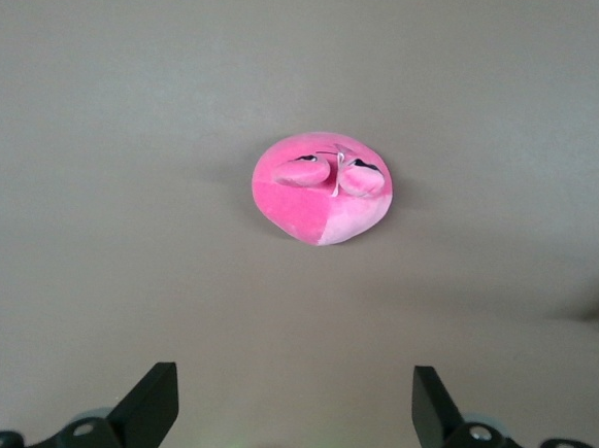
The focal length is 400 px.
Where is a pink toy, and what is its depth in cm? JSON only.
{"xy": [321, 184], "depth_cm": 45.7}
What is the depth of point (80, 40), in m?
0.597
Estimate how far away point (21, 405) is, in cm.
70.8
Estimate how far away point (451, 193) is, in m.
0.604
